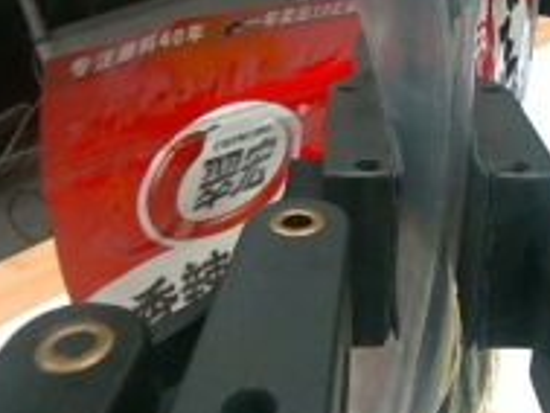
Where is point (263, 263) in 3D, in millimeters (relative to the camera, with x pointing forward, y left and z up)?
(71, 1, -6)

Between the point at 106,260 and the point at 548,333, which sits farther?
the point at 106,260

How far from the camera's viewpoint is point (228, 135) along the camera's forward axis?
27.1 cm

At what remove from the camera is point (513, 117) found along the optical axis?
94 mm

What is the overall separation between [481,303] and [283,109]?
0.209 m

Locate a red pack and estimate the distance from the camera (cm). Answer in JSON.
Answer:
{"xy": [178, 161], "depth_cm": 25.9}

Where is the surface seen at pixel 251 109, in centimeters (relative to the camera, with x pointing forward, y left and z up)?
(27.4, 0.9, 4.2)

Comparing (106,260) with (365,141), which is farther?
(106,260)

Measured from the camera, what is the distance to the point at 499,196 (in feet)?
0.264

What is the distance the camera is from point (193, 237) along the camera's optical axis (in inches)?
11.32

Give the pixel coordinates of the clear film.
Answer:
(426, 68)

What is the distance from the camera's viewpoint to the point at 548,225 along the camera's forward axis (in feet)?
0.248

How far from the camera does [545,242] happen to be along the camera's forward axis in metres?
0.077

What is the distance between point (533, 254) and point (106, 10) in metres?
2.058

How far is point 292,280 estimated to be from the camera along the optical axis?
6.8 cm

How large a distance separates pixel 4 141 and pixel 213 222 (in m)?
1.923

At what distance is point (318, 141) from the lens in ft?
1.026

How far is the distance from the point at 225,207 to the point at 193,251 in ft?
0.077

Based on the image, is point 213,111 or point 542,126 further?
point 542,126
